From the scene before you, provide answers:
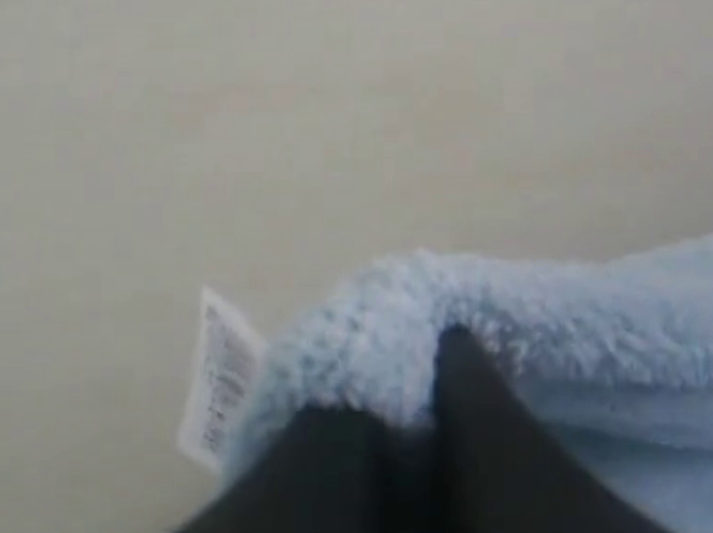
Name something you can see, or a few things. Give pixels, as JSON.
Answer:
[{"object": "small white label", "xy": [216, 376]}, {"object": "towel", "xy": [695, 346]}]

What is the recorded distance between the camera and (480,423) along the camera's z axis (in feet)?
0.298

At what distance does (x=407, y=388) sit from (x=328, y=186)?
0.306 meters

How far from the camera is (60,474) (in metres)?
0.409

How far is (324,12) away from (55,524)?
252 mm

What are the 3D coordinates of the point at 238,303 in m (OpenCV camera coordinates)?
(-0.051, 0.016, 0.404)

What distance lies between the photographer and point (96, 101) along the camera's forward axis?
1.509 feet

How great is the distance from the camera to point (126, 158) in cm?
44.5

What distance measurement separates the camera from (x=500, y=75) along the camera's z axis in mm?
390

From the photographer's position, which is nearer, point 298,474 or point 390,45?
point 298,474

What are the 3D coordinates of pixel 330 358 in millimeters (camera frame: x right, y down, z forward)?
(-3, 10, 105)

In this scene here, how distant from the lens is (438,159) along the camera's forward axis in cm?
39.0

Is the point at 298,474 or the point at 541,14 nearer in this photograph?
the point at 298,474

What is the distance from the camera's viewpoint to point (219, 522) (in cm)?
7.4

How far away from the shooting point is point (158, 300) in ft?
1.372

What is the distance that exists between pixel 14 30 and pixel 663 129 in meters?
0.336

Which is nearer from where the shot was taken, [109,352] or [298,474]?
[298,474]

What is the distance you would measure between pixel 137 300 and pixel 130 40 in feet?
0.446
